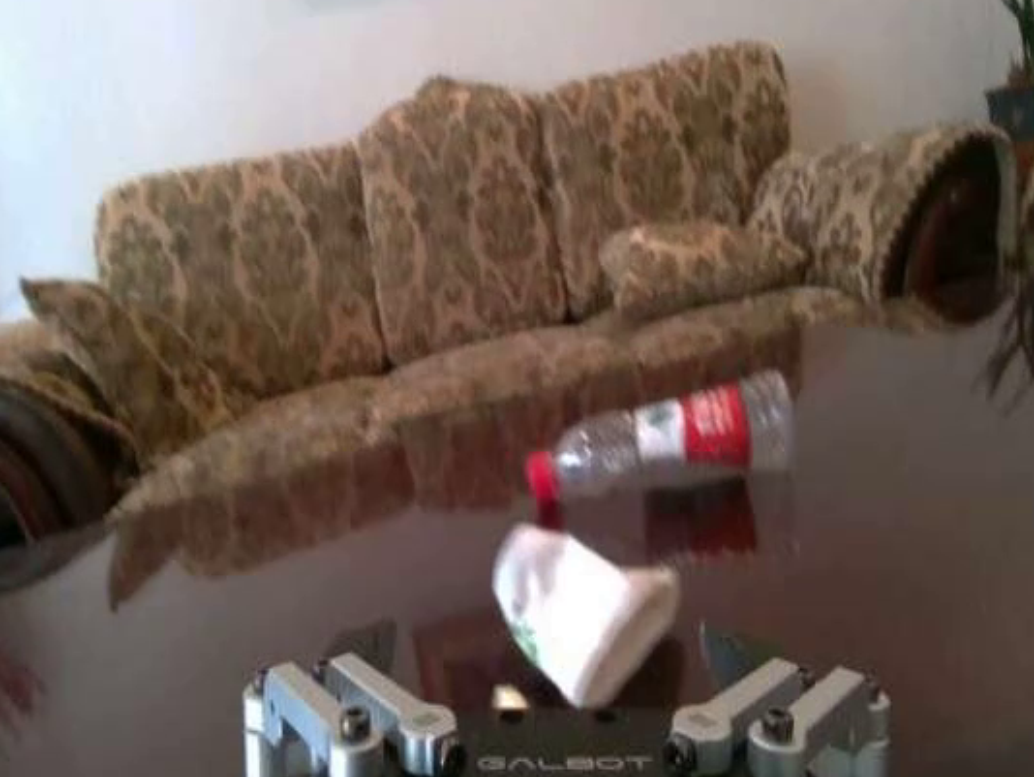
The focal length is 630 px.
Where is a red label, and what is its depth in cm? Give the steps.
Position in the image: (713, 415)
Edges: (683, 430), (749, 426)
Span in pixels = sqrt((749 - 683)**2 + (430 - 426)**2) = 66 px
Actual span ~ 5.3 cm
Distance = focal length * actual span / span in pixels = 630 * 5.3 / 66 = 50.6 cm
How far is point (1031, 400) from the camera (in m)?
0.543
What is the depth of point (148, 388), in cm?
134.1
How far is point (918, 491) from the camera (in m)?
0.449
